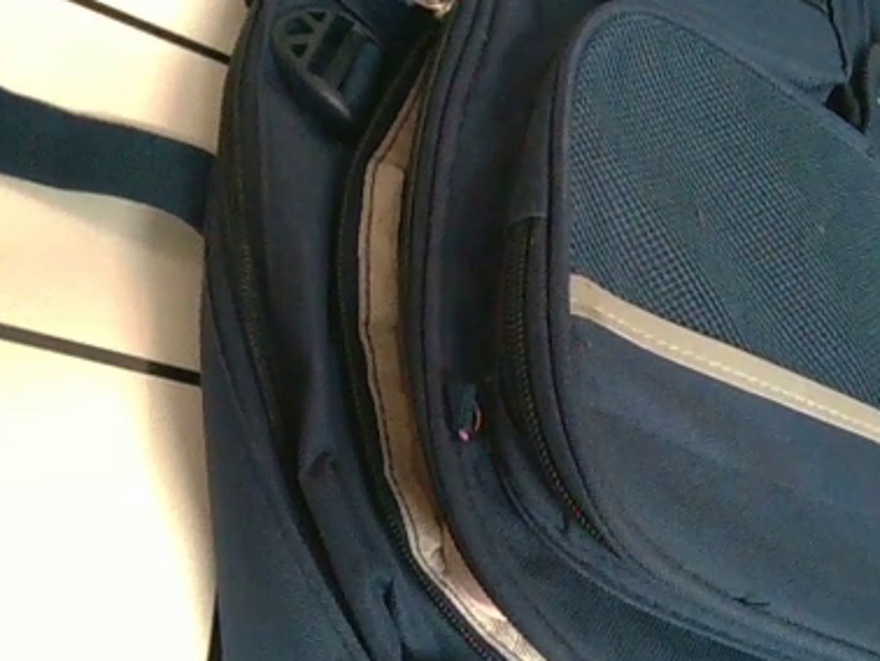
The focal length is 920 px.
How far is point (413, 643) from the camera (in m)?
0.202
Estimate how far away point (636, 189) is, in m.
0.215
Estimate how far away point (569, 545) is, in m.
0.196
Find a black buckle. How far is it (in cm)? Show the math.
Location: (327, 52)
Edges: (279, 19), (369, 94)
Apparent size = sqrt((369 - 279)^2 + (94 - 19)^2) = 117 px
True size: about 3.2 cm
Distance = focal length * true size / apparent size = 920 * 3.2 / 117 = 25.2 cm
